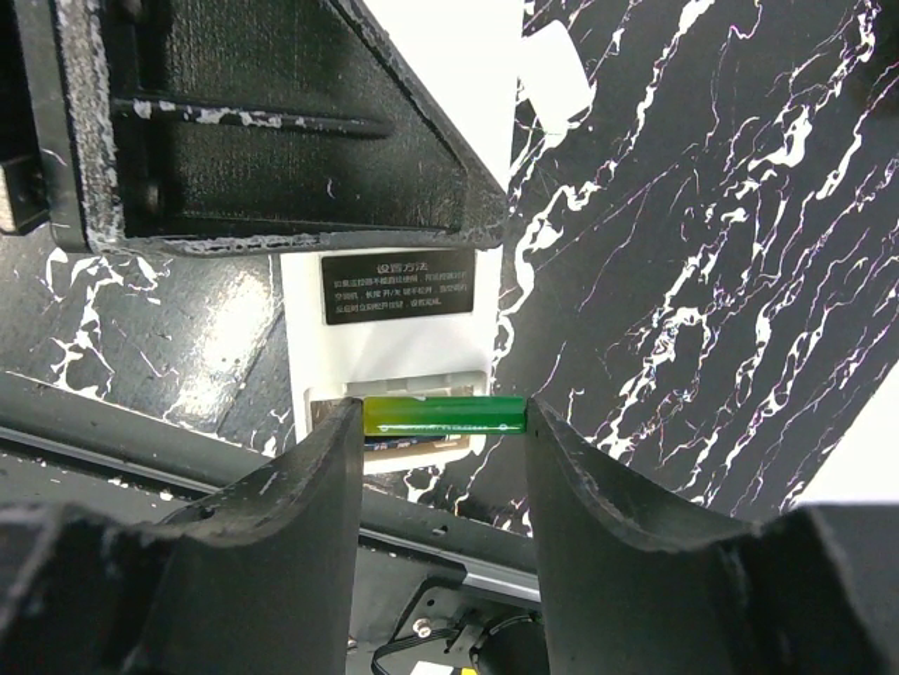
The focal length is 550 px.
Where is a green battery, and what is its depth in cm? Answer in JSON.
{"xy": [403, 415], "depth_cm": 14.4}
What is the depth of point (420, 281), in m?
0.133
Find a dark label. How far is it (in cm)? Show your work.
Position in the image: (379, 287)
Endpoints: (323, 291), (474, 282)
Size in the image = √((474 - 323)² + (291 - 282)²) = 151 px
Actual size ≈ 3.7 cm
Distance from the camera = focal length × actual size / size in the image = 550 × 3.7 / 151 = 13.5 cm
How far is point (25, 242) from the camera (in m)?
0.257
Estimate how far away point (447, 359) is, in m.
0.147
